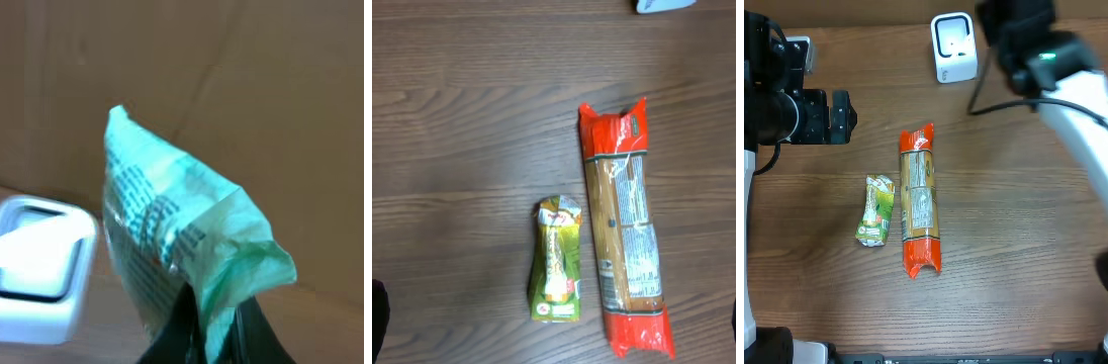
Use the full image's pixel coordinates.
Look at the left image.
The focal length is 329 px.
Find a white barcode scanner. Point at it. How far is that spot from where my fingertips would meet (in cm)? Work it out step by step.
Where the fingertips would meet: at (214, 301), depth ≈ 9.5 cm
White barcode scanner: at (27, 268), depth ≈ 29.5 cm
Ahead = object depth - fingertip depth = 29.5 - 9.5 = 20.0 cm
Right of the fingertips ≈ -17.0 cm
Down from the fingertips ≈ 4.5 cm
Total distance = sqrt(ahead^2 + right^2 + down^2) = sqrt(20.0^2 + (-17.0)^2 + 4.5^2) = 26.6 cm
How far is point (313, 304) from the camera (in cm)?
49.6
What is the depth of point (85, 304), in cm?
36.4
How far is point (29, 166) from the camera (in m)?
0.385
